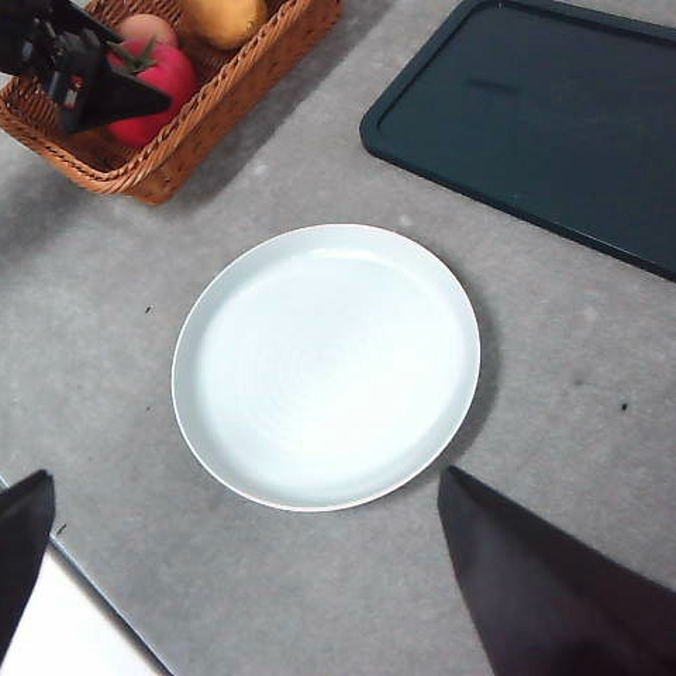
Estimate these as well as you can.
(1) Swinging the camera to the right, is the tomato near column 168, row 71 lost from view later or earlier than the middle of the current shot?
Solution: Earlier
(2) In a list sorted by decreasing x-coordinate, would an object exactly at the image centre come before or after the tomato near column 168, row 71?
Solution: Before
